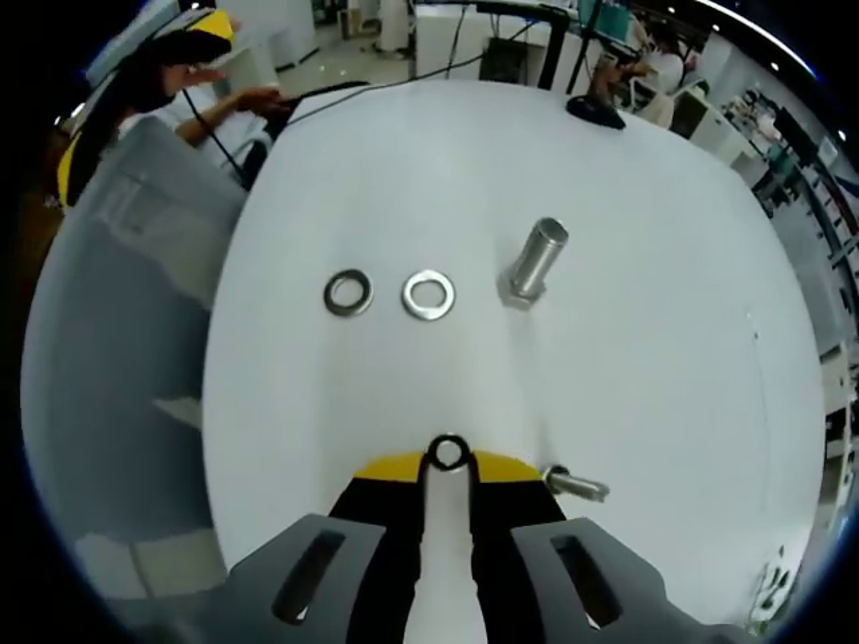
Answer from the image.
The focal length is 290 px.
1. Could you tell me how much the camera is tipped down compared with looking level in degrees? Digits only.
68
